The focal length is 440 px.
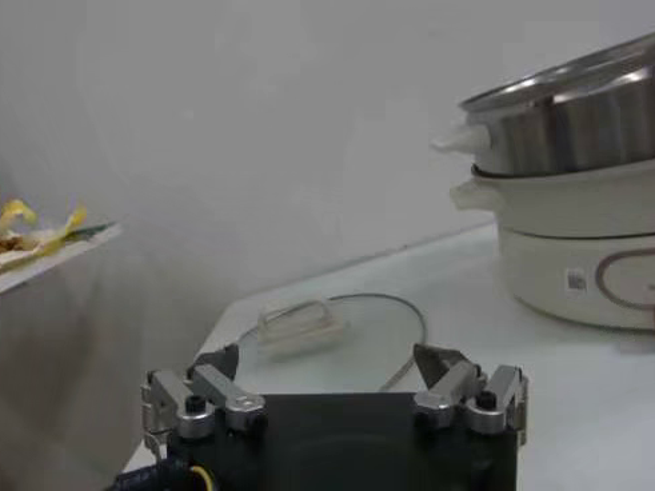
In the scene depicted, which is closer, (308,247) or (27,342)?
(308,247)

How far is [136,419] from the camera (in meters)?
0.94

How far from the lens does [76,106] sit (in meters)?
0.75

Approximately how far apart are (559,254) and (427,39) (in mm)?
449

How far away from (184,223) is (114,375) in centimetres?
39.3

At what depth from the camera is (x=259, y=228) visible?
0.80 m

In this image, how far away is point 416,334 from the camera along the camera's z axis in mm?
496

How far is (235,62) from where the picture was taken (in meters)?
0.72

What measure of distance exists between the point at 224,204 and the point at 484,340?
20.42 inches

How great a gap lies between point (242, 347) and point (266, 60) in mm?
459

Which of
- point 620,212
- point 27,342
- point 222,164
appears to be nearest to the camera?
point 620,212

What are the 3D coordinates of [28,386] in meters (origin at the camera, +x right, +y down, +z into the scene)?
(-0.677, 0.318, 0.945)

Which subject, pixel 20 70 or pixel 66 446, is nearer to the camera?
pixel 20 70

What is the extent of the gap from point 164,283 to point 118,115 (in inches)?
12.67

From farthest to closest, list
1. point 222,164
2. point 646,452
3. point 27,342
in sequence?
point 27,342 → point 222,164 → point 646,452

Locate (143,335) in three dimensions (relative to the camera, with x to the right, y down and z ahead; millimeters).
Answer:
(-382, 186, 884)

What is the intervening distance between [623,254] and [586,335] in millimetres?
87

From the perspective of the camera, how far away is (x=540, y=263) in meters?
0.42

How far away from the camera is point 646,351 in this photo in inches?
14.12

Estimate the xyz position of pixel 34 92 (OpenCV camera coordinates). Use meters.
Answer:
(-0.525, -0.272, 0.750)

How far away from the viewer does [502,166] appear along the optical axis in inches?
16.45

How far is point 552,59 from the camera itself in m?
0.69
